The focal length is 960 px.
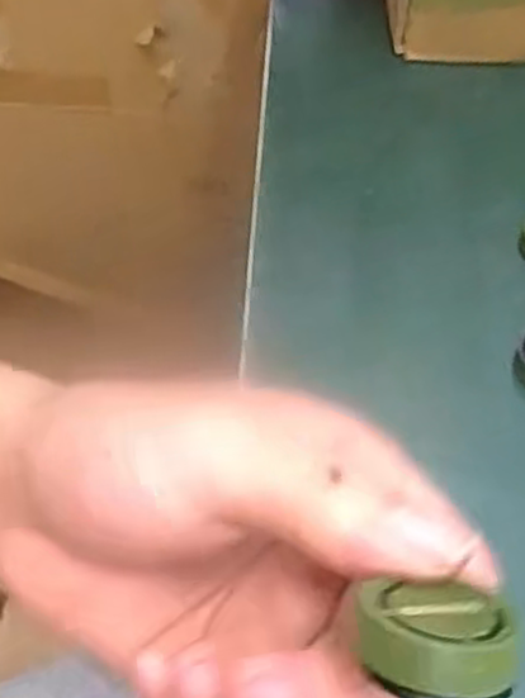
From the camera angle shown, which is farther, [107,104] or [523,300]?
[107,104]

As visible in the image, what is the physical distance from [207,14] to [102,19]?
91 mm

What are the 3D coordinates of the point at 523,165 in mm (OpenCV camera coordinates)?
(117, -83, 431)

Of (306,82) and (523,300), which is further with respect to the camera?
(306,82)

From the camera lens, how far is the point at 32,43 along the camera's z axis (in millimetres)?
839

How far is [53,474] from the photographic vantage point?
19.7 centimetres

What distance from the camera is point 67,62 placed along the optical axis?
0.856 m

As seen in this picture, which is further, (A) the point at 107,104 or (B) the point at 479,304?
(A) the point at 107,104

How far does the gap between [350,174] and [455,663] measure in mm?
300

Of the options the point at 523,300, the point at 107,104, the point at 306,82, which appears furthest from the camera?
the point at 107,104

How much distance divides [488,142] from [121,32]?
0.487m

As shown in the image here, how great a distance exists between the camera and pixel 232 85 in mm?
871

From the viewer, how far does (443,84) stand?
46.0 cm

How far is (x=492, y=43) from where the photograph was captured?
1.496ft

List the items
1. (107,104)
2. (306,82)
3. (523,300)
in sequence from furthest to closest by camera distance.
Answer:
(107,104) → (306,82) → (523,300)

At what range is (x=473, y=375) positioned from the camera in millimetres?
369

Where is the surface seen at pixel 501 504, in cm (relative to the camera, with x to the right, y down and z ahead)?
(8.2, 5.3, 33.6)

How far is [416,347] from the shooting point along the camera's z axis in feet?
1.230

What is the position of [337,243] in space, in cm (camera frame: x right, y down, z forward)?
(3.1, -4.4, 39.7)

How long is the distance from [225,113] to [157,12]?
4.72 inches

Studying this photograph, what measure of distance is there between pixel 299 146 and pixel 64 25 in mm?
472

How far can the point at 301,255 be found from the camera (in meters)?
0.391

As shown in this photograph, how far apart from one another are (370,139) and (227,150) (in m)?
0.504
